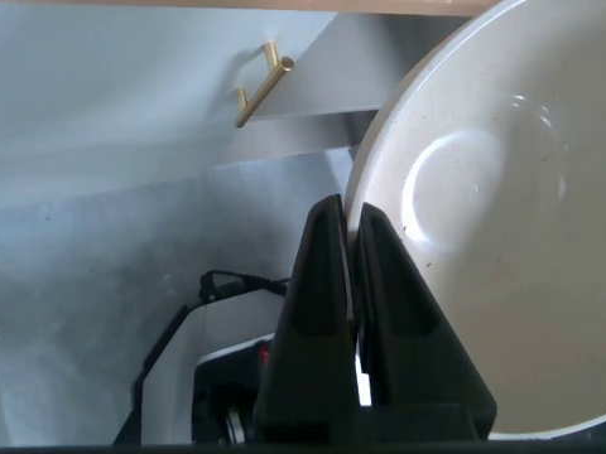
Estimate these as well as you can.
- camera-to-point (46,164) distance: 48.6 centimeters
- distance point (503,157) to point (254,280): 66.6 centimeters
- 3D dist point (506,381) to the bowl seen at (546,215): 6.8 centimeters
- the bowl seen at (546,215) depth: 16.2 centimeters
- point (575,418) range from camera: 13.5 centimeters
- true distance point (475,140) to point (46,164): 49.3 centimeters
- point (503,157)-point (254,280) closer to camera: Point (503,157)
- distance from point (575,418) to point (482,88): 11.8 centimeters
